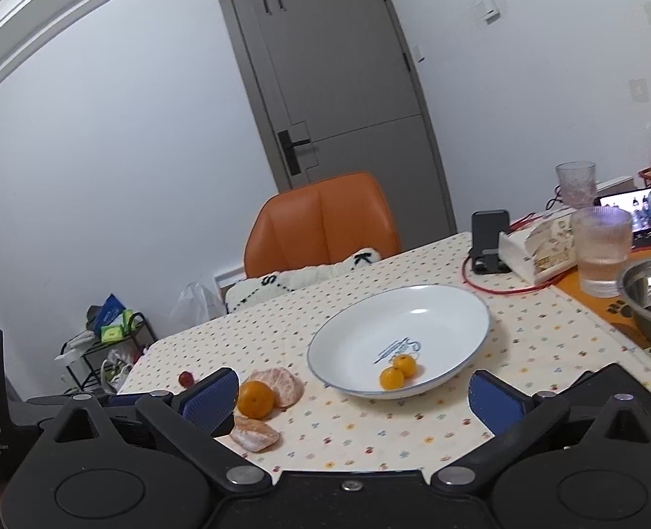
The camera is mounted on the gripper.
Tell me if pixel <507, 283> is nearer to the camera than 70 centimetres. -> yes
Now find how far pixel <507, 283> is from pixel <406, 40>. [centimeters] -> 173.8
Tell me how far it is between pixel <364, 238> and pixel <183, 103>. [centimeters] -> 137.5
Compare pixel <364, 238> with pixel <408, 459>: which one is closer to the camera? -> pixel <408, 459>
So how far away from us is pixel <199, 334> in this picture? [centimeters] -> 66.5
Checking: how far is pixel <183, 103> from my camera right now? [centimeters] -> 167.3
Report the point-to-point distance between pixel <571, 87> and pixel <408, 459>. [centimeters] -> 101.2
